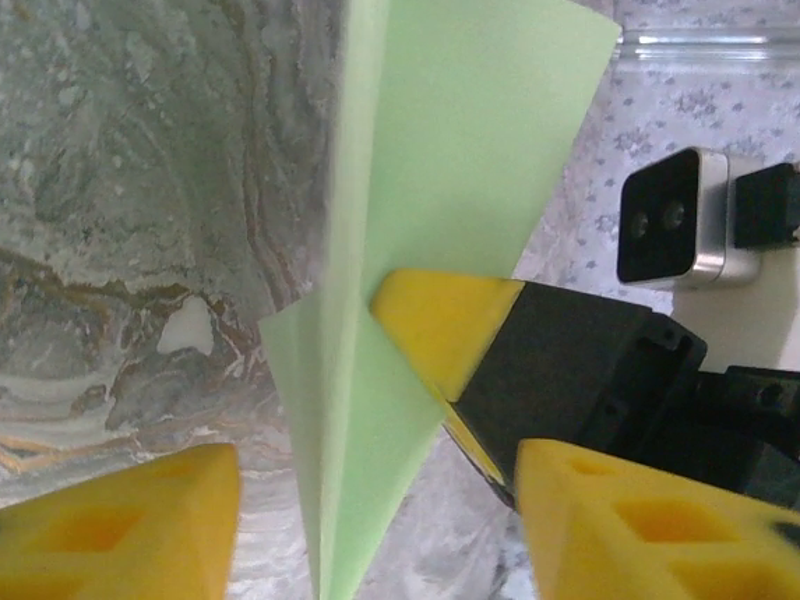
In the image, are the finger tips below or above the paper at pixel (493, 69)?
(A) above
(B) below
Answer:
B
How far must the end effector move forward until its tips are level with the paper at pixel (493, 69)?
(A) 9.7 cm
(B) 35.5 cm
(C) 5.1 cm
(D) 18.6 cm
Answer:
A
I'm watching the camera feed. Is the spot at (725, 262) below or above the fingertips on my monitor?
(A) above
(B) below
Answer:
A
